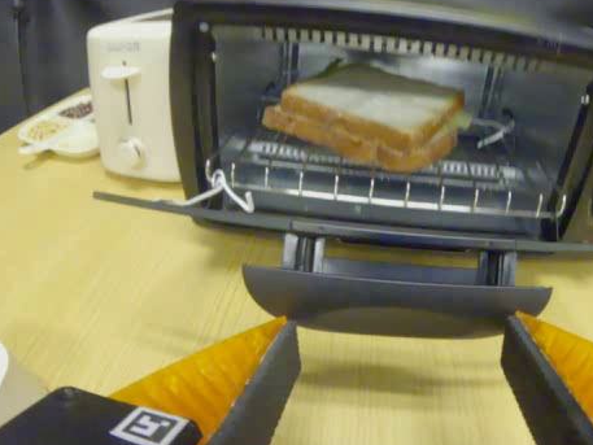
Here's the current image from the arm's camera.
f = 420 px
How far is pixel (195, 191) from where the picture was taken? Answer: Estimated at 261 mm.
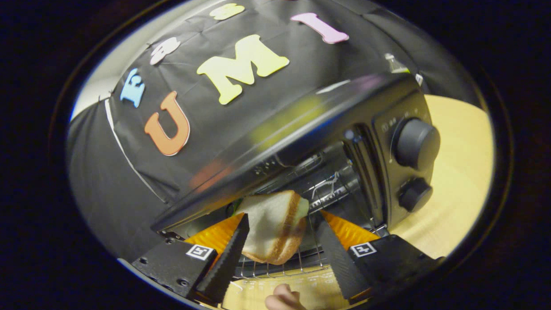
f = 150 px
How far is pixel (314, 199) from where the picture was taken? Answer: Estimated at 288 mm.
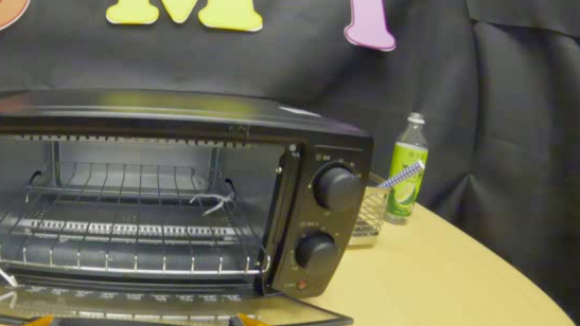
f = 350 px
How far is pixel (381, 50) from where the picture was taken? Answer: Estimated at 856 mm.
